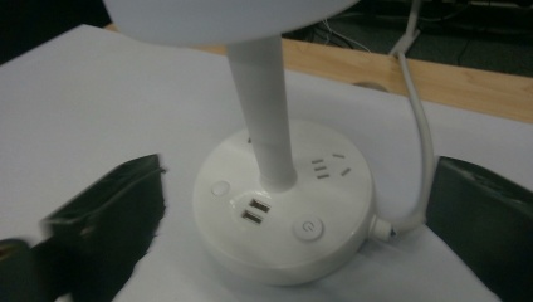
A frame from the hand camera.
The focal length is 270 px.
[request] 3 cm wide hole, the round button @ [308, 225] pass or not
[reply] Yes.
